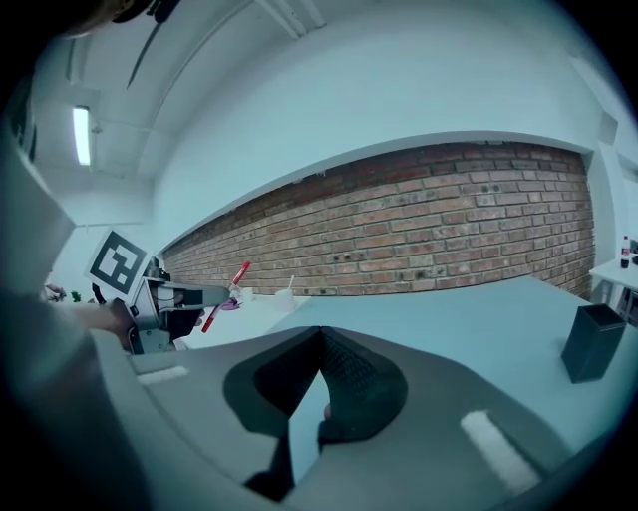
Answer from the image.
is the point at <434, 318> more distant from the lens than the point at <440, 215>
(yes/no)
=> no
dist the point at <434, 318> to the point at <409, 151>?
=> 697 mm
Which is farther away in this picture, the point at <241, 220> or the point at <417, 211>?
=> the point at <241, 220>
